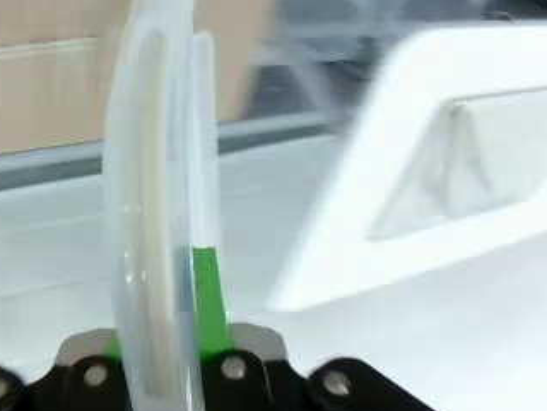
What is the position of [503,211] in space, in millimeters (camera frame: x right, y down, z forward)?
(452, 17, 1166)

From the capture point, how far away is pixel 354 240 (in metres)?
0.989

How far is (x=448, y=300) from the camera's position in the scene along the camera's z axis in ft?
5.986

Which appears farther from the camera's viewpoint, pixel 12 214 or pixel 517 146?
pixel 12 214

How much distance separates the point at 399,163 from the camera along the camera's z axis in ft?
2.833

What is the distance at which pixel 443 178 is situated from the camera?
3.136 ft

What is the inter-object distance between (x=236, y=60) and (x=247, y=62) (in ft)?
0.035

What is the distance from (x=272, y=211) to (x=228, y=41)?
1451 millimetres

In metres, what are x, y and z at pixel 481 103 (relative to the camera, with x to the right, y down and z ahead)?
(0.298, -0.140, 0.847)

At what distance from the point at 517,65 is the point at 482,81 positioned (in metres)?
0.064

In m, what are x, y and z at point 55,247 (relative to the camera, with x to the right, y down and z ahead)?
(-0.622, 0.126, 1.707)

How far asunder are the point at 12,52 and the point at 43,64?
0.095ft

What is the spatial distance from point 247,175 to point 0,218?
798 millimetres

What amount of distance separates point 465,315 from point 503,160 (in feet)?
3.021

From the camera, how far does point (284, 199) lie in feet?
6.624

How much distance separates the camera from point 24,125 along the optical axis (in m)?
0.519

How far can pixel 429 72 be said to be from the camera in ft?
2.421

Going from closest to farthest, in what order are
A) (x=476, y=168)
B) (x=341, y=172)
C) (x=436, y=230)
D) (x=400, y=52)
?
1. (x=400, y=52)
2. (x=341, y=172)
3. (x=476, y=168)
4. (x=436, y=230)

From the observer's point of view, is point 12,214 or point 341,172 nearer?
point 341,172

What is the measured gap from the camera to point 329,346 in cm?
162.3

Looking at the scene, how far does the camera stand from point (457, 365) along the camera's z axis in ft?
5.592

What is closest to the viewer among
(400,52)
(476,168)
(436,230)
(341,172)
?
(400,52)
